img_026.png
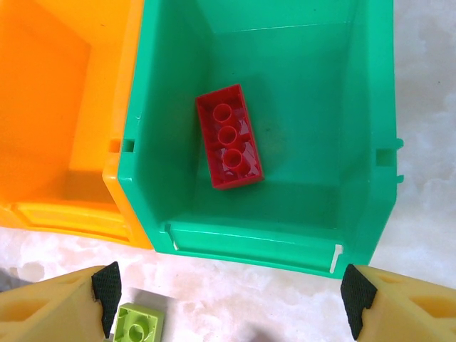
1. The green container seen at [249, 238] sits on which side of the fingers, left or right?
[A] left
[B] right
B
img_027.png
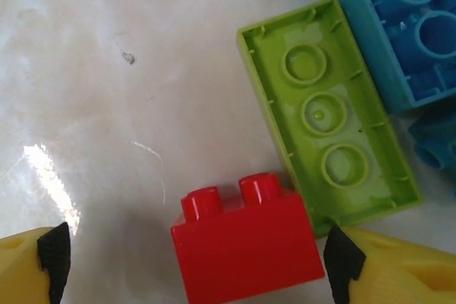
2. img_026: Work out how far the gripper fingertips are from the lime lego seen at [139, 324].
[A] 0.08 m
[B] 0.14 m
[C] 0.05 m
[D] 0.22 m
B
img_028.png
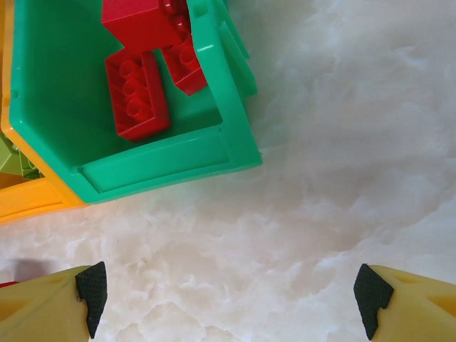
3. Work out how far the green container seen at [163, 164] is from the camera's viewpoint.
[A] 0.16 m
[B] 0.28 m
A
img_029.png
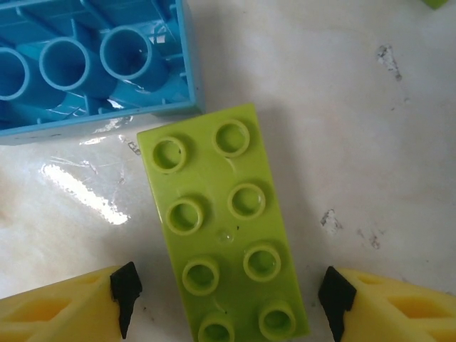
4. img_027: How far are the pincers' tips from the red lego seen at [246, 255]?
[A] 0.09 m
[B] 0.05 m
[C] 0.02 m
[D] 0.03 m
C
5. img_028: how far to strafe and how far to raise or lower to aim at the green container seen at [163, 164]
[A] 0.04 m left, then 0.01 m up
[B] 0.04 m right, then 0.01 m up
A
